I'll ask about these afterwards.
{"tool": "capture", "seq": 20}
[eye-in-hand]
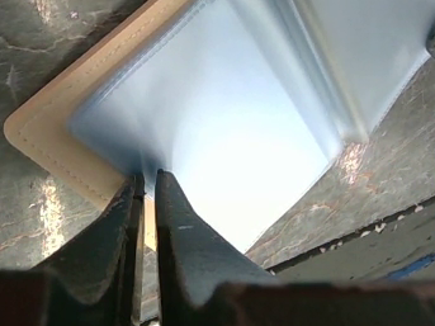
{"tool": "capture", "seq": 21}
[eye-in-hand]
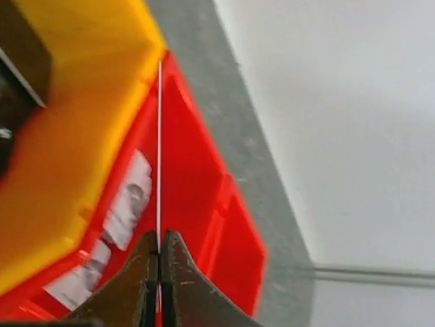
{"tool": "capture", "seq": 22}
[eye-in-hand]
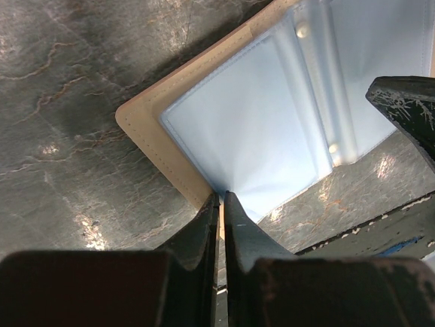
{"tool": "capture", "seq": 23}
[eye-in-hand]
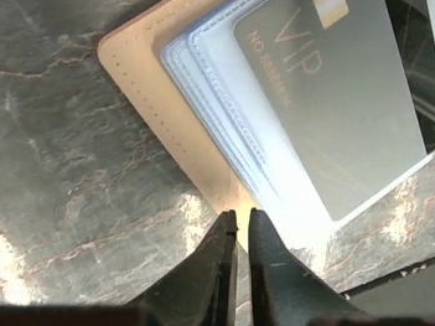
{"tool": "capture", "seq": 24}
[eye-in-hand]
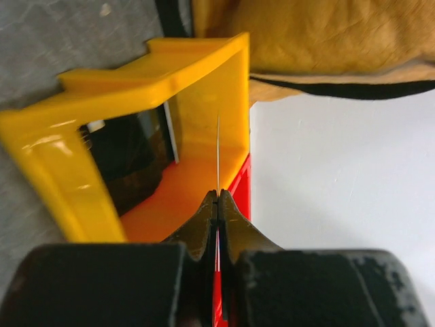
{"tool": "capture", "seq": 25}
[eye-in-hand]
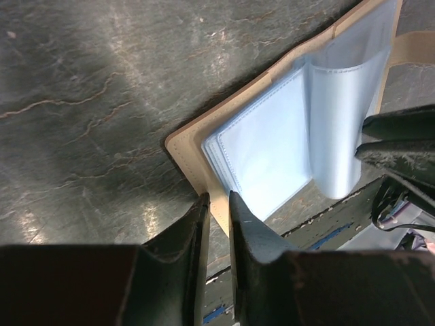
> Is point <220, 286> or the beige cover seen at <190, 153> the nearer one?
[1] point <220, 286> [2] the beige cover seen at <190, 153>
[2] the beige cover seen at <190, 153>
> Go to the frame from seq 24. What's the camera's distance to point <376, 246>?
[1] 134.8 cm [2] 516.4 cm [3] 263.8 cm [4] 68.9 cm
[4] 68.9 cm
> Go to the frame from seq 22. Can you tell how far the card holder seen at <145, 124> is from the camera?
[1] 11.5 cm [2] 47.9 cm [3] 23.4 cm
[1] 11.5 cm
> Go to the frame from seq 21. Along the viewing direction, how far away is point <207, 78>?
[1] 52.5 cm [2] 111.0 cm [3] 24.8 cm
[1] 52.5 cm
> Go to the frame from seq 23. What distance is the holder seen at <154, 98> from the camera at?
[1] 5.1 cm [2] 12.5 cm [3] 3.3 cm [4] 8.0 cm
[2] 12.5 cm
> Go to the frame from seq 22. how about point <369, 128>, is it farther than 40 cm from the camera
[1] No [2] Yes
[1] No
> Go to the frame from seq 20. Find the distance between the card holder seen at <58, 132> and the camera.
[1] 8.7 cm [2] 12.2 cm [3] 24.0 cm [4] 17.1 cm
[2] 12.2 cm
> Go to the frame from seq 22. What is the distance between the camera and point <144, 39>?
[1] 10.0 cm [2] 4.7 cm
[1] 10.0 cm
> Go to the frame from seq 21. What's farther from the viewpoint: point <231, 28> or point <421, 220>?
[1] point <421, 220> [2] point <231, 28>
[1] point <421, 220>
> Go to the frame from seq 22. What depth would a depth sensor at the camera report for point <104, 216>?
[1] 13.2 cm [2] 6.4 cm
[1] 13.2 cm
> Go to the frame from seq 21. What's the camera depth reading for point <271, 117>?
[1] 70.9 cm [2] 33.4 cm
[1] 70.9 cm
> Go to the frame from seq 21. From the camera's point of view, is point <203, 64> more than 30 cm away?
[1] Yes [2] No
[1] Yes
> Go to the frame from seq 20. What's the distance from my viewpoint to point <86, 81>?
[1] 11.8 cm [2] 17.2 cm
[1] 11.8 cm
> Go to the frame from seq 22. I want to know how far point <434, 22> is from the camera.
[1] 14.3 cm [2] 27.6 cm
[1] 14.3 cm
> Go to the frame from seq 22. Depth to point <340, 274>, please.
3.2 cm
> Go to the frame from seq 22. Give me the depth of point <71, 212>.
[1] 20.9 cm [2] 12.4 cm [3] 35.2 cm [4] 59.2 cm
[2] 12.4 cm
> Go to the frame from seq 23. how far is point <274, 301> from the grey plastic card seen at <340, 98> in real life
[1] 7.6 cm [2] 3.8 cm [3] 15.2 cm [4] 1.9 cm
[1] 7.6 cm
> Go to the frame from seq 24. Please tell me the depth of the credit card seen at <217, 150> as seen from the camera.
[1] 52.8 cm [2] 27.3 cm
[2] 27.3 cm
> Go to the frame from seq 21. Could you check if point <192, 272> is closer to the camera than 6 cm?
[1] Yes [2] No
[2] No
